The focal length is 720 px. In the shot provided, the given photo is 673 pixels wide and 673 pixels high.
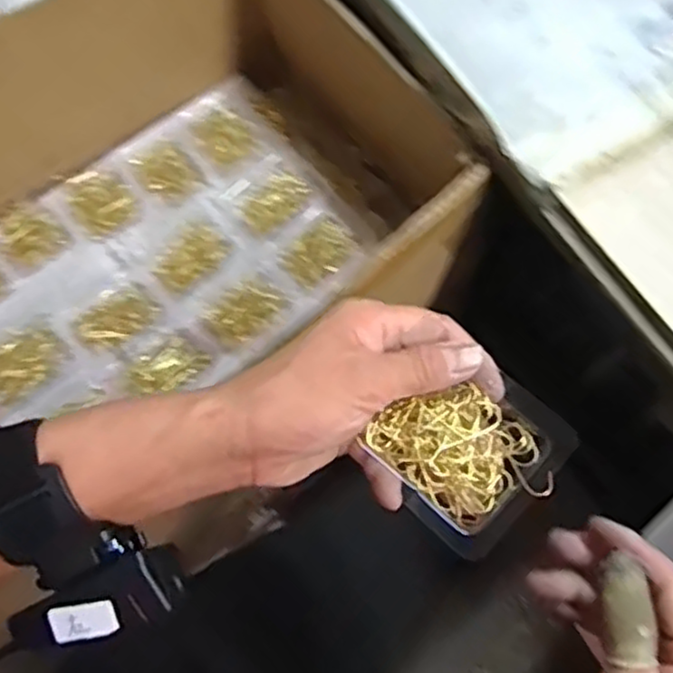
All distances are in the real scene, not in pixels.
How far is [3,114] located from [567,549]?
1.819ft

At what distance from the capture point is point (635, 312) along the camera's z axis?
457 millimetres

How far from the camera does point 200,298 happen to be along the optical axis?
650mm

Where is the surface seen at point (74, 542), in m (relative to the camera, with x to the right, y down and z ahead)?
(-0.109, 0.086, 0.306)

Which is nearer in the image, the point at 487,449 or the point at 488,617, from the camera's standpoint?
the point at 487,449

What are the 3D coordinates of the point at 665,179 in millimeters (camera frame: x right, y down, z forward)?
(220, -105, 469)

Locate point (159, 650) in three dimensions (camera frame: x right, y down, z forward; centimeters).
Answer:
(-14.8, 26.5, 61.1)

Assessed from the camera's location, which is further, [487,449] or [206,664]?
[206,664]

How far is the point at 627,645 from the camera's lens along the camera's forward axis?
28.4 centimetres

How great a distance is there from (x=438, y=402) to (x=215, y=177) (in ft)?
1.461

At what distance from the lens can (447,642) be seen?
1.060 meters

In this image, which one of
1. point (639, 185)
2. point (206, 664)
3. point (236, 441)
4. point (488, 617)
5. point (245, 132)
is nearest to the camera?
point (236, 441)

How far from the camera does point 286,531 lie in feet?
2.165

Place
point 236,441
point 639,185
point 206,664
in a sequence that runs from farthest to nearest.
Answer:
point 206,664 → point 639,185 → point 236,441

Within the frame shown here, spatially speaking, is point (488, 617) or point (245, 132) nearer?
point (245, 132)

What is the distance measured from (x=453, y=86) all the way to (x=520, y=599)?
0.810 metres

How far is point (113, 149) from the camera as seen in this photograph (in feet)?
2.369

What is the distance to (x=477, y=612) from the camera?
106.9 cm

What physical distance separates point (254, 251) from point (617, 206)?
32.1cm

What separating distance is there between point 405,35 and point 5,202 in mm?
400

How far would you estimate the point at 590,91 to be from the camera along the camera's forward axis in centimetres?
48.8

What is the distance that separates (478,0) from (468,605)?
863mm

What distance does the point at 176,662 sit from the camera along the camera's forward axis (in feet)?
2.007
